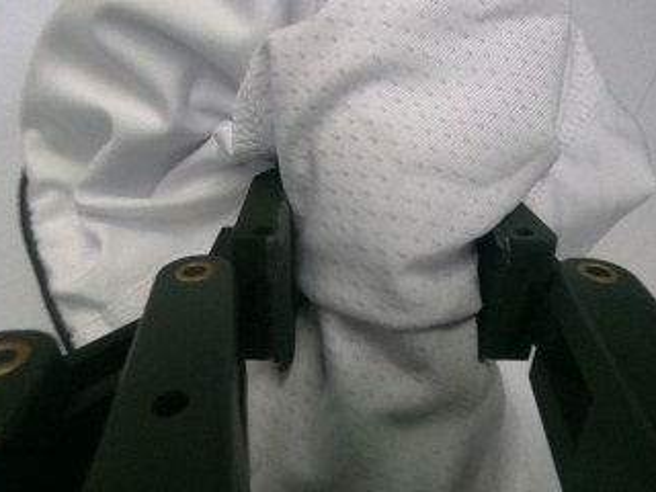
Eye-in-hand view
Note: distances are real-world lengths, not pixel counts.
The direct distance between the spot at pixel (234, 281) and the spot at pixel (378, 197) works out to 3.0 centimeters.
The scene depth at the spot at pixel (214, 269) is 7.9 centimeters.
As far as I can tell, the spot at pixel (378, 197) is 8.1 centimeters from the camera.
